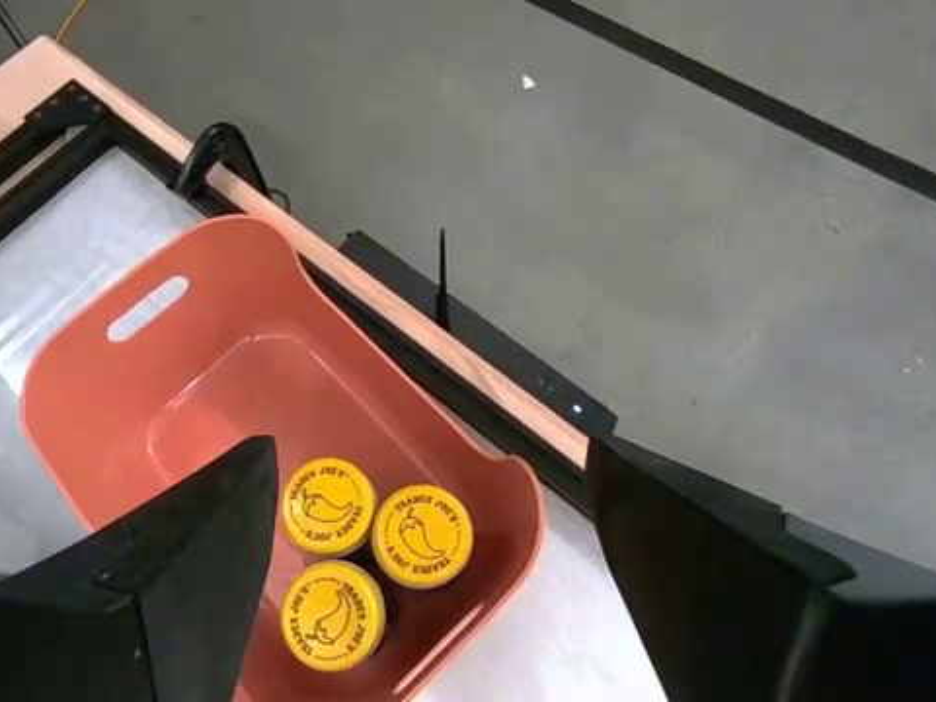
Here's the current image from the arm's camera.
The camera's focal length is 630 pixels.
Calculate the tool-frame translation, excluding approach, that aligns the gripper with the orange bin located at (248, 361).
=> Left by 10.8 cm, down by 11.9 cm
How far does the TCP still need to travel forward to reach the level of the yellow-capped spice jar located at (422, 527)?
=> 17.9 cm
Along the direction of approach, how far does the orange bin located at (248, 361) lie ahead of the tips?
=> 35.1 cm
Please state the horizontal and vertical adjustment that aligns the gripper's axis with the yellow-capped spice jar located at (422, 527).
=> Right by 1.3 cm, down by 14.4 cm
